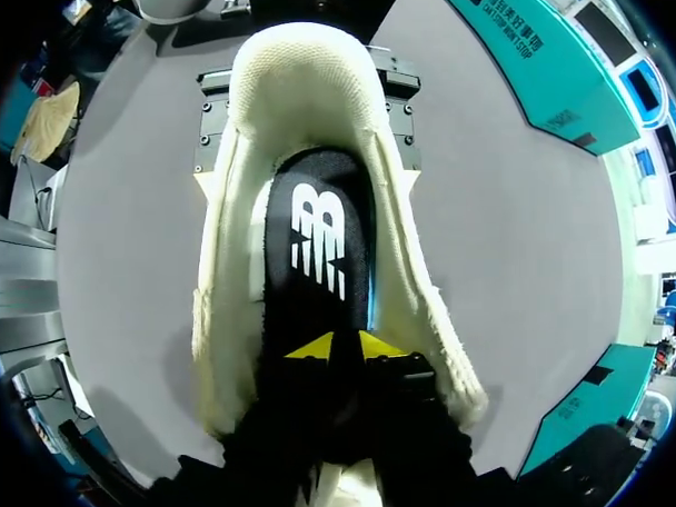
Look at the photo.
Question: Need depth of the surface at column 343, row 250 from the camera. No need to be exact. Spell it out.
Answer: Twelve centimetres.

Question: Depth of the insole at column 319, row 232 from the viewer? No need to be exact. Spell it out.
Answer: Twelve centimetres.

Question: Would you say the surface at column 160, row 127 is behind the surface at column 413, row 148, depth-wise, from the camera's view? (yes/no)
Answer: Yes.

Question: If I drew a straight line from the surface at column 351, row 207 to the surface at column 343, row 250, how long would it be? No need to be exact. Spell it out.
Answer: Two centimetres.

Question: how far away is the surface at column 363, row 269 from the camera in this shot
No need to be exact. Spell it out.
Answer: Twelve centimetres.

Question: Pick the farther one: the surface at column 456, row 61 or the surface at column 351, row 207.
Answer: The surface at column 456, row 61.

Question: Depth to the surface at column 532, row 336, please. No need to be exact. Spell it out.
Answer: Seventeen centimetres.

